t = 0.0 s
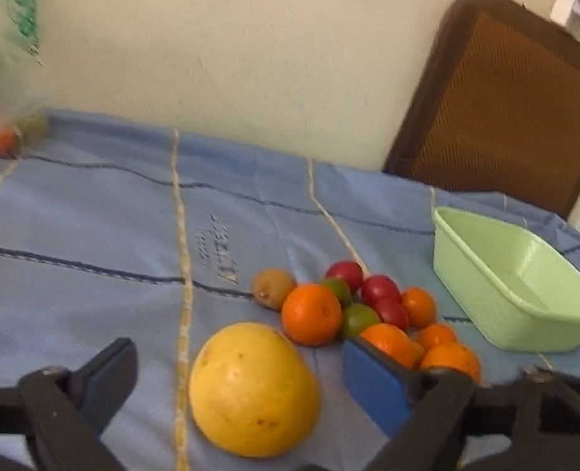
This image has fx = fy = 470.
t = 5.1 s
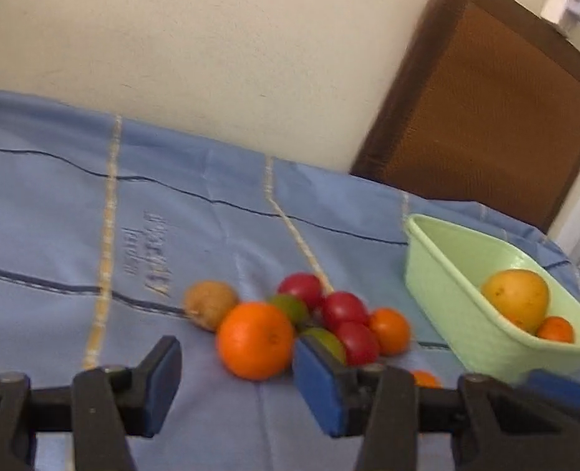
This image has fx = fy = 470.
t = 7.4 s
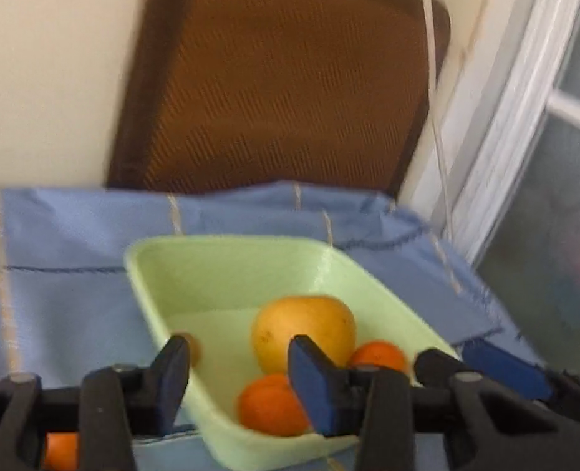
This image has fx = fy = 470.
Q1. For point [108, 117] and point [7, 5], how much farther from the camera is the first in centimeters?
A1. 9.6

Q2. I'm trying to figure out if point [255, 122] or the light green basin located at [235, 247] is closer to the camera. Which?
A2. light green basin located at [235, 247]

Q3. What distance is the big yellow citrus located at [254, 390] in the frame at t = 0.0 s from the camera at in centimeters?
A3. 17.6

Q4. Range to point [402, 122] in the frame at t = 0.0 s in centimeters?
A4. 54.2

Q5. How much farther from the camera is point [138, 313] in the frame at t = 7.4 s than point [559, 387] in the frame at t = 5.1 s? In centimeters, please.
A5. 9.2

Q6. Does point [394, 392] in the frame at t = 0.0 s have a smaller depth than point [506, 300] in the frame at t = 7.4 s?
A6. Yep.

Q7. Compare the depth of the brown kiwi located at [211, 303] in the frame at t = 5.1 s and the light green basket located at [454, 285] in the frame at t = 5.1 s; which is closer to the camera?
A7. brown kiwi

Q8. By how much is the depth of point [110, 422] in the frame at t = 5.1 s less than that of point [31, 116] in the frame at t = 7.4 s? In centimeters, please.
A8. 26.1

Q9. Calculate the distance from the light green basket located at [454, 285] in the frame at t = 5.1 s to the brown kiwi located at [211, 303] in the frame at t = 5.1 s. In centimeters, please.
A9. 17.7

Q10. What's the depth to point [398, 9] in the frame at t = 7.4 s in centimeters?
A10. 44.2

